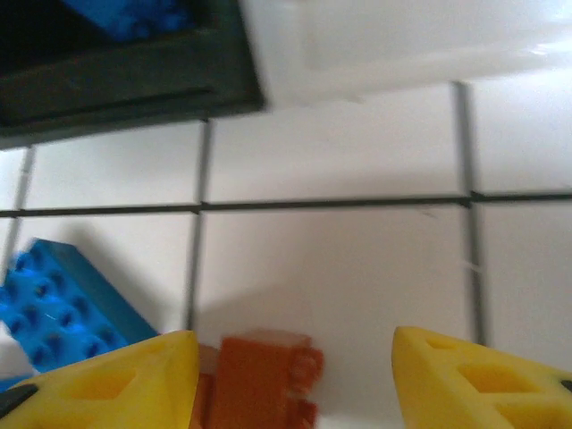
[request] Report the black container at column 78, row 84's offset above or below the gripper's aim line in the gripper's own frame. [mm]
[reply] In the gripper's frame, the vertical correction needed to align with the black container at column 78, row 84 is 60 millimeters up.
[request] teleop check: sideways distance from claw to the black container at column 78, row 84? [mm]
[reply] Roughly 74 millimeters left for the black container at column 78, row 84.
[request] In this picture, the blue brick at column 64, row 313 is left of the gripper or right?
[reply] Left, I think.
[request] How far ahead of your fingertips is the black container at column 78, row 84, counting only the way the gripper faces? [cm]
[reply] 6.1 centimeters from the fingertips.
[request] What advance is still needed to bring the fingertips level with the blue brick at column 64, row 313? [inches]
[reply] Something like 1.1 inches.
